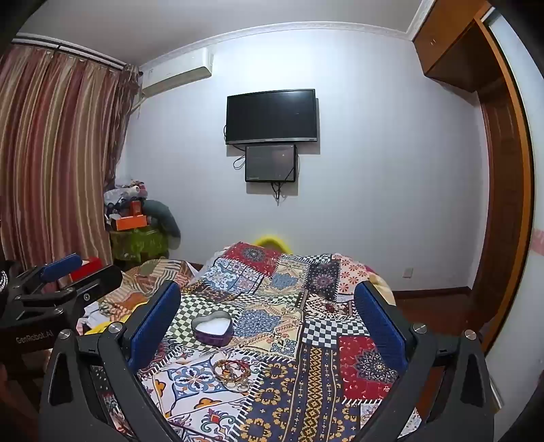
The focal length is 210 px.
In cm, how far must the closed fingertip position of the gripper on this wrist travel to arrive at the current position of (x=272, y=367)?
29.4

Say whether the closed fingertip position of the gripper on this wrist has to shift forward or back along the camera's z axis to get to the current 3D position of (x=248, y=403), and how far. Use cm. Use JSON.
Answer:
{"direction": "forward", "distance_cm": 9.4}

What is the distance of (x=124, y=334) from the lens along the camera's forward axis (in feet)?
0.208

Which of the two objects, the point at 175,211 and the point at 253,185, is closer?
the point at 253,185

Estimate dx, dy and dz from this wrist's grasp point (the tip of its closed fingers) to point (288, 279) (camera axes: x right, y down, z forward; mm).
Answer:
(97, 197, 738)

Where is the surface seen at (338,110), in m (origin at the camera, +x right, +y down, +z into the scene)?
(0.578, -0.897, 1.399)

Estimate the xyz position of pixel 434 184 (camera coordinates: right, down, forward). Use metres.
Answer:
(1.395, -0.334, 1.296)

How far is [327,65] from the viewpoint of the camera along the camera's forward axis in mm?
1331

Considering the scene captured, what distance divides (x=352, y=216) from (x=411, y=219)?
0.526m

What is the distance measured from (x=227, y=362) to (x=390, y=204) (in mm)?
1588

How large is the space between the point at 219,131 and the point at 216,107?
24.2cm

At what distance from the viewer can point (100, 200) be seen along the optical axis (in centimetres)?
154.9

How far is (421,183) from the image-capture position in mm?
1330

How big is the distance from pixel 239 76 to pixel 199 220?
1.369m

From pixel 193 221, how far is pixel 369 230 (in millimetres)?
1526

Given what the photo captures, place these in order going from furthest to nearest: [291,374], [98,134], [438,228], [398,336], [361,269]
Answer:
1. [98,134]
2. [438,228]
3. [361,269]
4. [291,374]
5. [398,336]

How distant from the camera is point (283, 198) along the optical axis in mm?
1641

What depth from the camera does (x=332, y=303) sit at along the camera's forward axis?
2.157 feet

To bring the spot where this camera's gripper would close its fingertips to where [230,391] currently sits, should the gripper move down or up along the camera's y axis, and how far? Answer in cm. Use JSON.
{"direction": "down", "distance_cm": 22.7}

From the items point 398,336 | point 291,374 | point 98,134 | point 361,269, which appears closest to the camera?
point 398,336

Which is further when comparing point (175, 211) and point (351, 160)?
point (175, 211)

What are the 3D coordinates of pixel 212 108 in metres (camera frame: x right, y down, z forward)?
(-0.469, -1.042, 1.639)

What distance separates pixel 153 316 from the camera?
0.262ft

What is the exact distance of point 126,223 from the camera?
146.3 centimetres

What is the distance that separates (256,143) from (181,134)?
2.571 feet

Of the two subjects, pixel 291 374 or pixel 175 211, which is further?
pixel 175 211

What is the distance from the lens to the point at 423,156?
128.2 centimetres
